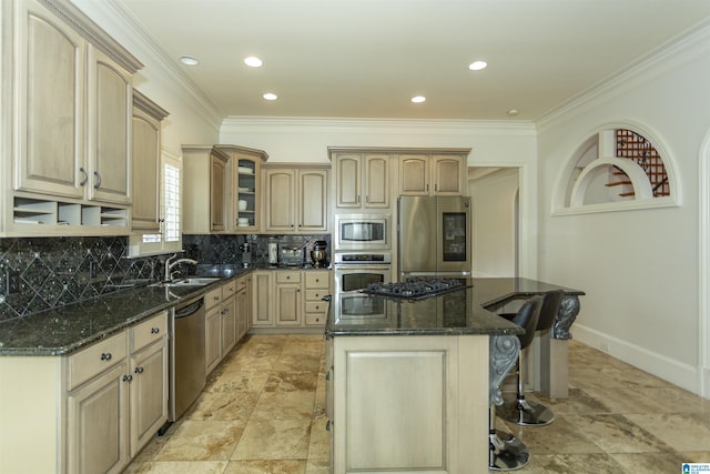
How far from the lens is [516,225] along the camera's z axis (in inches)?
306

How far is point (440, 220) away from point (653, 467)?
9.37 ft

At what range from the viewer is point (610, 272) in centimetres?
373

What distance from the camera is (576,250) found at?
4230 millimetres

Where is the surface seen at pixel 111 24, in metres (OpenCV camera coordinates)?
(-1.76, -1.53, 2.50)

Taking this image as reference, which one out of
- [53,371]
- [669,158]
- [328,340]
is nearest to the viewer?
[53,371]

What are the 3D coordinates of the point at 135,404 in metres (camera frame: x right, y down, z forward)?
(-1.18, 0.90, 1.86)

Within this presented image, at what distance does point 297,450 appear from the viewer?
7.06ft

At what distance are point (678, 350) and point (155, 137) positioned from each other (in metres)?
4.61

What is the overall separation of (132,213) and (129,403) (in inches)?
45.3

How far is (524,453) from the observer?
2.06 metres

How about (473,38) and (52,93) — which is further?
(473,38)

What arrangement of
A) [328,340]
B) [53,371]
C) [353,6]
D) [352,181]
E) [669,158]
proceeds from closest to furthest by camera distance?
[53,371]
[328,340]
[353,6]
[669,158]
[352,181]

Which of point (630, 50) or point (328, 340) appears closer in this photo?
point (328, 340)

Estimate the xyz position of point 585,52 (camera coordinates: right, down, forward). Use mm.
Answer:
(2054, -1643, 3088)

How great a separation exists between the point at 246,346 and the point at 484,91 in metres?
4.01

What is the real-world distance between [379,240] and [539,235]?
2.42 meters

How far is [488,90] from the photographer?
3.89m

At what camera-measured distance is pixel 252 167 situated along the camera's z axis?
450cm

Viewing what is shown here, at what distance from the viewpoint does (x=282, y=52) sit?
3072mm

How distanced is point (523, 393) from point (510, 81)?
3.04 metres

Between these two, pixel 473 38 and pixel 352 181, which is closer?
pixel 473 38

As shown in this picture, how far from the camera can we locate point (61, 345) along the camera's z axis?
1375 millimetres
